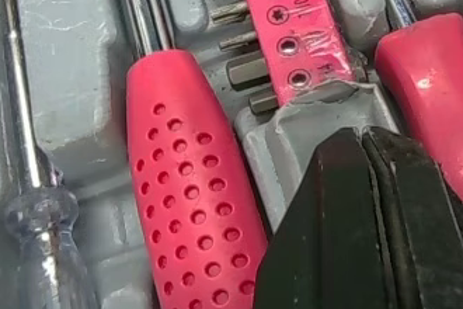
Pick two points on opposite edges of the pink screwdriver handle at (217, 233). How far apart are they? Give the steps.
True size ≈ 2.1 cm
Endpoints: (148, 249), (262, 224)
Apparent size = √((262 - 148)² + (249 - 224)²) = 117 px
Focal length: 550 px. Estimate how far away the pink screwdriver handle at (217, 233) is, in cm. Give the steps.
Depth = focal length × true size / apparent size = 550 × 2.1 / 117 = 9.9 cm
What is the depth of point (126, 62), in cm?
11.9
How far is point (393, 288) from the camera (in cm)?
6.1
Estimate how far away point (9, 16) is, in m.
0.121
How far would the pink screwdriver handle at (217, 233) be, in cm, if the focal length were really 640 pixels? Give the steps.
Depth = focal length × true size / apparent size = 640 × 2.1 / 117 = 11.5 cm
